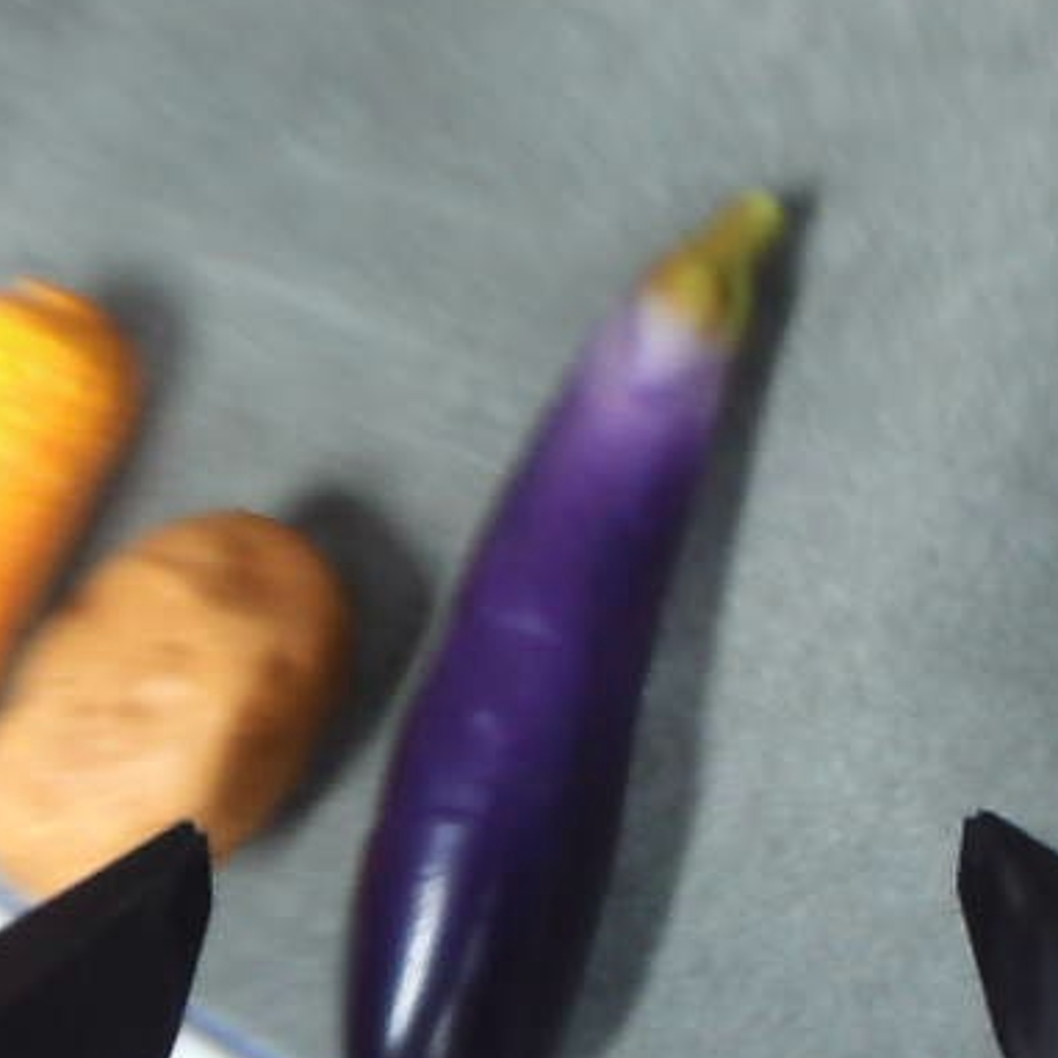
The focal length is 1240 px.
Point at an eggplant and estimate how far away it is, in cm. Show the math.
Position in the image: (486, 868)
Edge pixels: (441, 642), (639, 695)
Span in the image = sqrt((639 - 441)**2 + (695 - 642)**2) = 205 px
Physical span ~ 3.9 cm
Depth = focal length * physical span / span in the image = 1240 * 3.9 / 205 = 23.6 cm
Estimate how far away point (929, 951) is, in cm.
23.7
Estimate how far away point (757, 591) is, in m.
0.257
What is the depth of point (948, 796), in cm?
23.8
